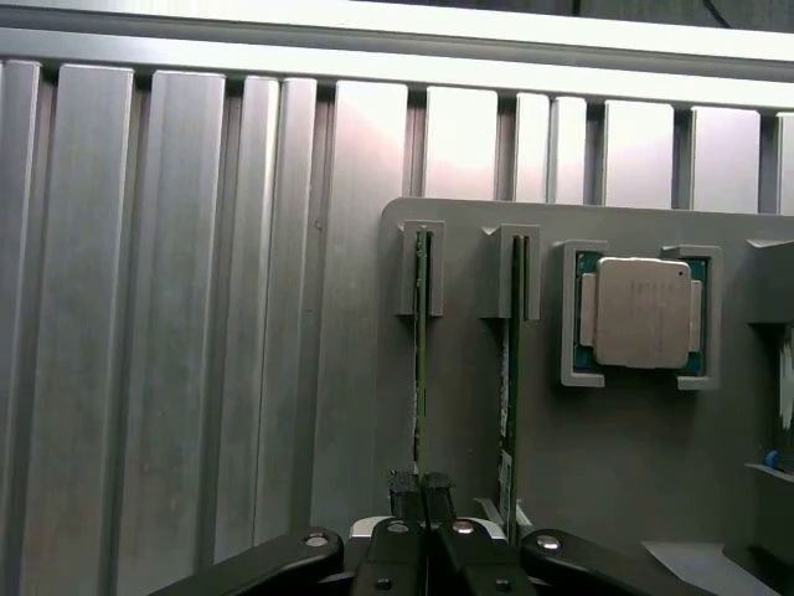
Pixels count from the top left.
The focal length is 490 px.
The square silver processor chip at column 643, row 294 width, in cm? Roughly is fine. 4
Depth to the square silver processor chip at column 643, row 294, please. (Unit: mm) 191
